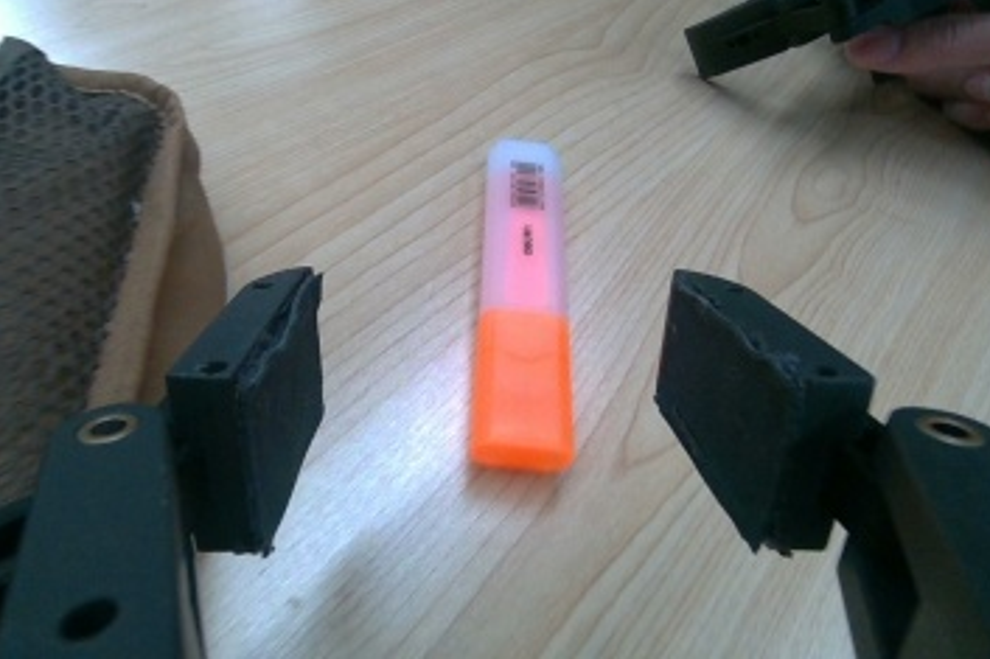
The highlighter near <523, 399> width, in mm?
23 millimetres
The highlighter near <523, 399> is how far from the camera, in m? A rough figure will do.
0.15 metres
